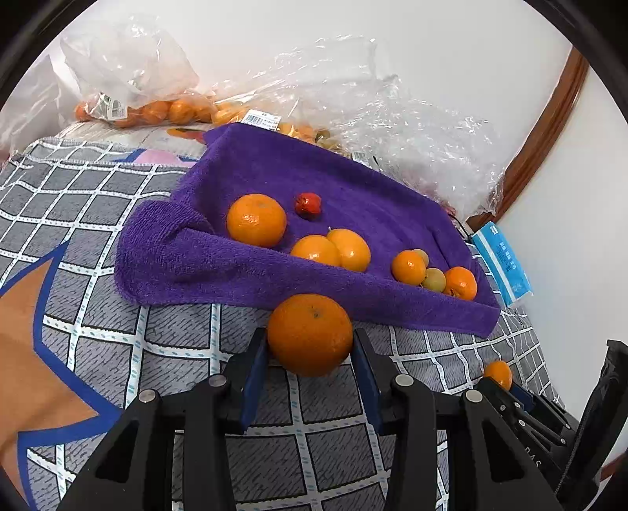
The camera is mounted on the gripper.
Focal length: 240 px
### the camera and the large orange at (x=256, y=219) more than 20 centimetres apart?
no

### How far away from the viewer does the small red fruit at (x=308, y=204) sit in centimeters? Just the number.
20.1

### From the purple terry towel at (x=196, y=263), how far is the small red fruit at (x=308, y=204) in centimeters? Just the number.
11.9

### Say the depth of the spot at (x=179, y=105). I need it in centimeters. Just the number.
24.2

### Check whether the purple terry towel at (x=196, y=263) lies at a greater depth than the spot at (x=342, y=145).
no

### Which sits closer to the camera, the spot at (x=142, y=197) or the big round orange at (x=310, y=334), in this frame?
big round orange at (x=310, y=334)

